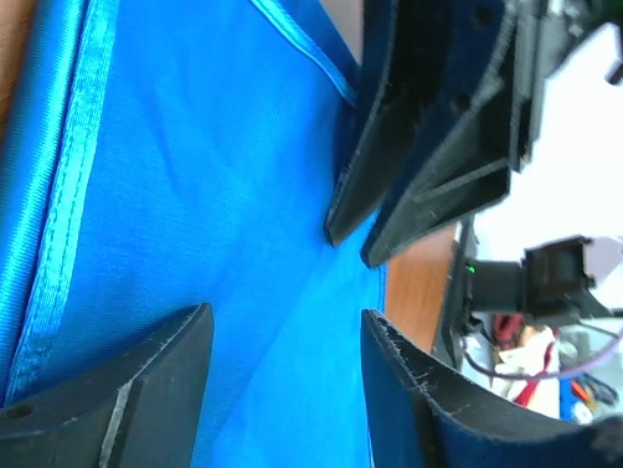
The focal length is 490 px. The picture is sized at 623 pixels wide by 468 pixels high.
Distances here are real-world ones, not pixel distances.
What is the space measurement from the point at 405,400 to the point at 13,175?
8.8 centimetres

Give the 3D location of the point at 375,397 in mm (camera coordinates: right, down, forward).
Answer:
(16, 42, 124)

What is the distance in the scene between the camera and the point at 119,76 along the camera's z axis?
0.400 ft

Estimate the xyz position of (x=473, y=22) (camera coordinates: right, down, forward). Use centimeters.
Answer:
(6.1, -7.9, 18.1)

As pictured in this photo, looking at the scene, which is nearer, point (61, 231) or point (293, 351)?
point (61, 231)

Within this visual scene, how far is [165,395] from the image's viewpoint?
0.346ft

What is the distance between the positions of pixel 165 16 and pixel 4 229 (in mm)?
76

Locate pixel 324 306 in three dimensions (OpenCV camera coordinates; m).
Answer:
(0.006, 0.035, 0.233)

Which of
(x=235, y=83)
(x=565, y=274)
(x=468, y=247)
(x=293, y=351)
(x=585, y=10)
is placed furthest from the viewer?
(x=468, y=247)

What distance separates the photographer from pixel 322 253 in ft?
0.75

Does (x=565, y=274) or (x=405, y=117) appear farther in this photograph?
(x=565, y=274)

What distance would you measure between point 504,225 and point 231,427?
0.79 m

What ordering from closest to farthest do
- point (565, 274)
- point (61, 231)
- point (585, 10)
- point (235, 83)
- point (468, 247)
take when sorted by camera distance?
point (61, 231)
point (235, 83)
point (585, 10)
point (565, 274)
point (468, 247)

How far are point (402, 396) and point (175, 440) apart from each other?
0.189 feet

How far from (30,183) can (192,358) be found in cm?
6.0

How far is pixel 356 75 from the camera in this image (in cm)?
24.8

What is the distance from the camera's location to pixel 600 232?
80.4 cm

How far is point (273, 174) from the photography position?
0.19m

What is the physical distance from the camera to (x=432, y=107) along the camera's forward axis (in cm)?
20.1

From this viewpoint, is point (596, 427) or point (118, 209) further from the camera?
point (118, 209)

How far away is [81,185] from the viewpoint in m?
0.11

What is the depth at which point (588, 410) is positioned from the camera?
2.68m

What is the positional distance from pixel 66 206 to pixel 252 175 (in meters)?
0.08
